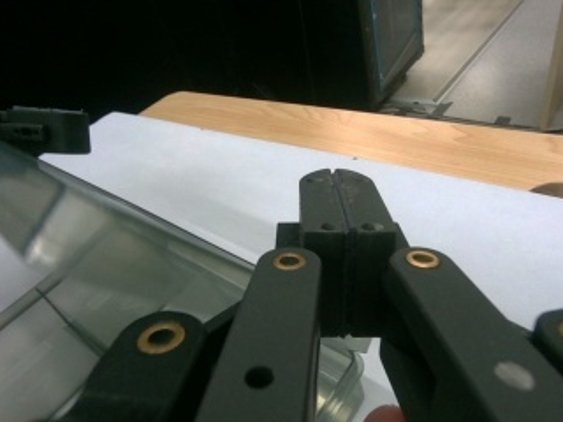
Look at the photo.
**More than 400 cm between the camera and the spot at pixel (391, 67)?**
No.

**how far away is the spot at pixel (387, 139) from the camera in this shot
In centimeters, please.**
36.5 cm.

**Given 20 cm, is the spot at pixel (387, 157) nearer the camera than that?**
No.

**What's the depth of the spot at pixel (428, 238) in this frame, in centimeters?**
23.7 cm.

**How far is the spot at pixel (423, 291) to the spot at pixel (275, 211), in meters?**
0.237 m.

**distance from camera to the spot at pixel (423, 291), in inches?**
2.5 in.

